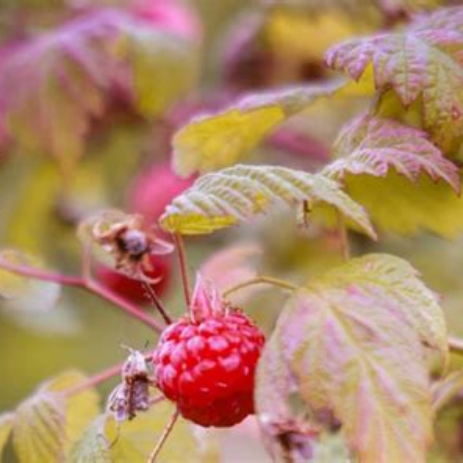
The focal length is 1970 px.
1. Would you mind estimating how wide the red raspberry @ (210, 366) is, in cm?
1.7 cm
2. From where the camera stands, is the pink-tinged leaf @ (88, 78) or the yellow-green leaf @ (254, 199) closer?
the yellow-green leaf
